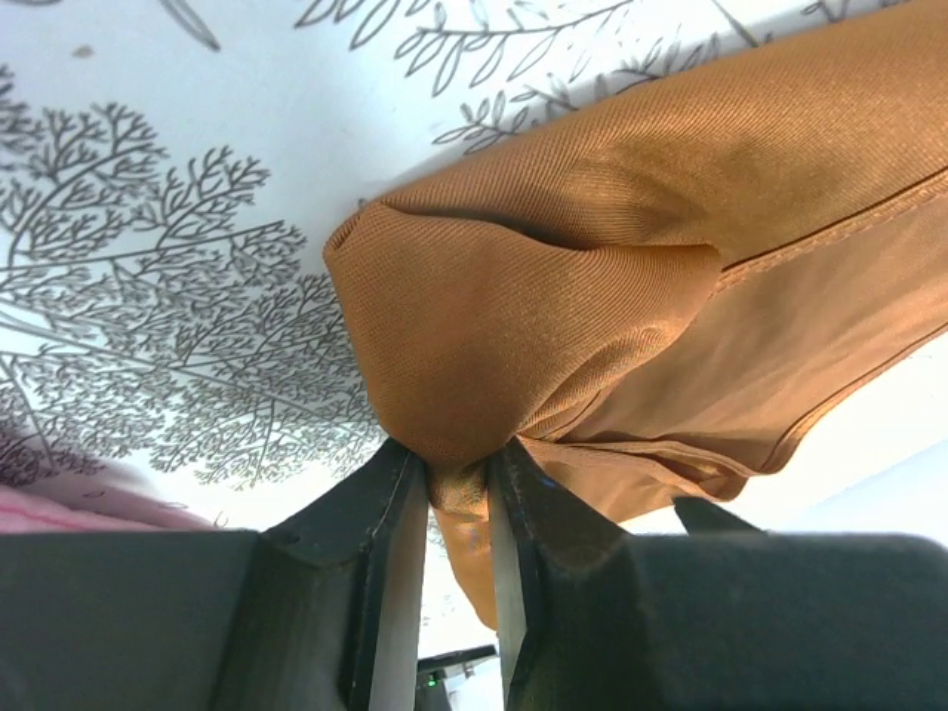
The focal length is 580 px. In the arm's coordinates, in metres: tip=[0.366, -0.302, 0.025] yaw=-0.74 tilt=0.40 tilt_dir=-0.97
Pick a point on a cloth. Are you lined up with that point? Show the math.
Cloth: pixel (646, 288)
Going straight down, the gripper lands at: (449, 414)
Error right in the picture ~ 0.034 m
Error up in the picture ~ 0.054 m
Picture right, in the arm's axes = (cos(yaw), sin(yaw)) = (cos(-0.74), sin(-0.74)) = (0.738, -0.674)
Picture up, in the arm's axes = (-sin(yaw), cos(yaw)) = (0.674, 0.738)
Move = error right * picture right + error up * picture up = 0.034 * (0.738, -0.674) + 0.054 * (0.674, 0.738) = (0.061, 0.017) m
Target = tip + move = (0.366, -0.302) + (0.061, 0.017) = (0.427, -0.285) m
Length of the move = sqrt(0.061**2 + 0.017**2) = 0.063 m
Lined up (within 0.02 m)? 0.063 >= 0.02, so no
